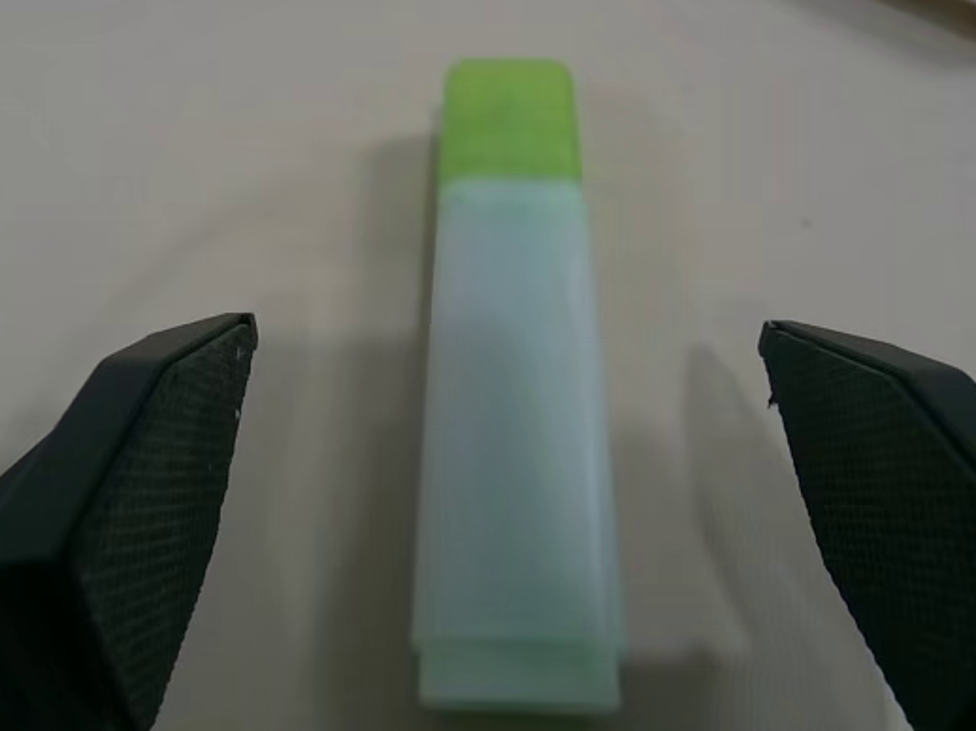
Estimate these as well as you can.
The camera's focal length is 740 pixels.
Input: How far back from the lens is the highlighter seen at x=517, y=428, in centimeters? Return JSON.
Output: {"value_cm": 9.3}
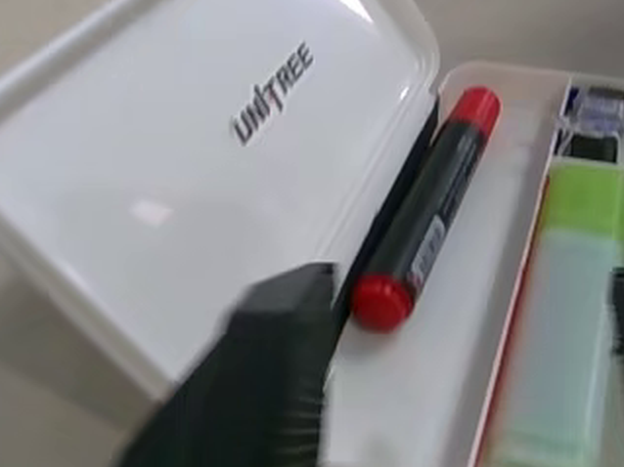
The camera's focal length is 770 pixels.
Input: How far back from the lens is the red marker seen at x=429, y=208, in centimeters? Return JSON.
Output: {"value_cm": 22.9}
